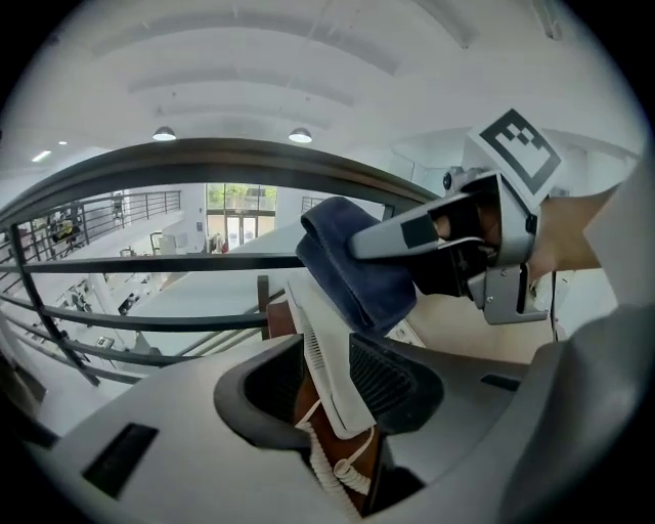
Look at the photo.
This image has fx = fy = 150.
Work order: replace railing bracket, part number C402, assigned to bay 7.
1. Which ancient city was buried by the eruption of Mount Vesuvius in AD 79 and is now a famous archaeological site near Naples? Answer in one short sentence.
The city was Pompeii.
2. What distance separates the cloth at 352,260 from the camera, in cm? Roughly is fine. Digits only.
14
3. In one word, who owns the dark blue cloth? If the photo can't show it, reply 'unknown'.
Unknown
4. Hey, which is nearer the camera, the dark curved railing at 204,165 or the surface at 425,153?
dark curved railing at 204,165
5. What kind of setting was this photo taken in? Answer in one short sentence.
It was taken indoors, beside a railing that overlooks a lower floor.
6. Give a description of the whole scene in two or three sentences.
A gripper device with a black-and-white square marker reaches in from the right, with a folded dark blue cloth at its tip. Below it, a pale object and a coiled cord lie near the dark jaws at the bottom of the view. Behind them, a dark railing looks out over a bright interior with a white ceiling and hanging lamps.
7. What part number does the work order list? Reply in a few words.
Part number C402
